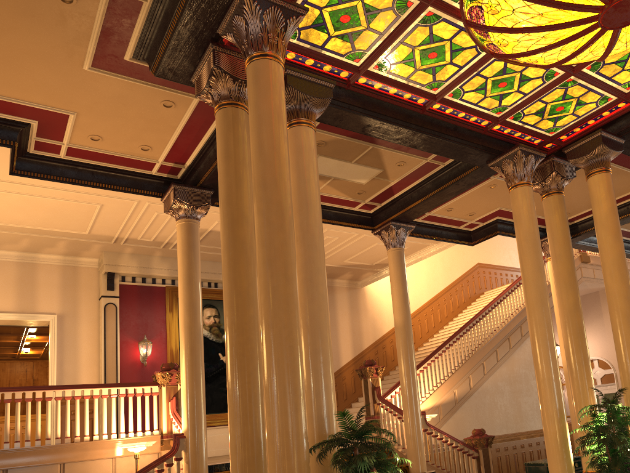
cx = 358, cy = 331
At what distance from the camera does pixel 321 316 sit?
5696mm

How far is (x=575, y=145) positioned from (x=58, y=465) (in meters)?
9.18

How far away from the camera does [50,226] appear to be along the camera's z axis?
34.3ft

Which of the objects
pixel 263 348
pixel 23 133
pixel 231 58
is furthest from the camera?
pixel 23 133

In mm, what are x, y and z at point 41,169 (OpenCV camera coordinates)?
(-4619, -2363, 7771)

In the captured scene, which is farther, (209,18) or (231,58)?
(231,58)

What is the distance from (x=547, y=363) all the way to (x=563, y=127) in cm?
371

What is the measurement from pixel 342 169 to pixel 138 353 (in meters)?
6.67

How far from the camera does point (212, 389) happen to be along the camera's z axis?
1318cm

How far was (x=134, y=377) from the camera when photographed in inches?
481

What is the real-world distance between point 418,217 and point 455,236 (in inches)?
55.6

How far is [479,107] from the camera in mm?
7566

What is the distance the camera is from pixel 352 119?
705cm

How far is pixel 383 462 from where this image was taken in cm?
481

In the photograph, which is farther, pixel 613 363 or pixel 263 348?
pixel 613 363

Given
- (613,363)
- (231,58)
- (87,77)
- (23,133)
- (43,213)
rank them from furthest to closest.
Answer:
(613,363), (43,213), (23,133), (87,77), (231,58)

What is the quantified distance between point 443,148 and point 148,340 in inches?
313

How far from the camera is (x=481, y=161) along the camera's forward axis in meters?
8.59

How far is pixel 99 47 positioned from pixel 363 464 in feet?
17.1

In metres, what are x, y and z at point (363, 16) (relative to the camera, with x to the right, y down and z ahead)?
(0.03, -3.34, 5.67)

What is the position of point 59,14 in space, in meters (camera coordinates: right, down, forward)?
(-2.98, -3.13, 5.27)

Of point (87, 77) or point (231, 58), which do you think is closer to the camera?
point (231, 58)

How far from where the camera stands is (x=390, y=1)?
5.50 meters
